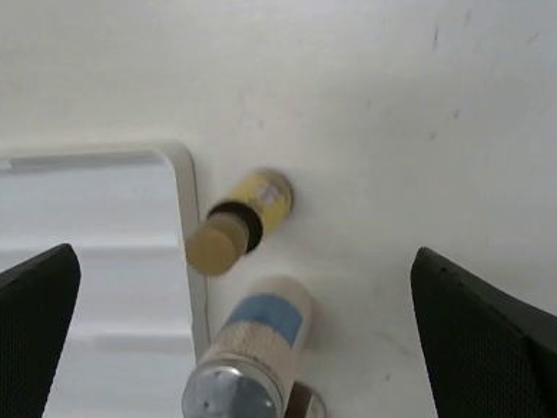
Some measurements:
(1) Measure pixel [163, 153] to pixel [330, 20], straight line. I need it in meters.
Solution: 0.155 m
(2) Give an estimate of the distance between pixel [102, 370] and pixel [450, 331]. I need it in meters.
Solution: 0.443 m
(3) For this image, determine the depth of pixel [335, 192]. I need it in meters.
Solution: 0.431 m
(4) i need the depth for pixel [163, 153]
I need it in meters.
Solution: 0.409 m
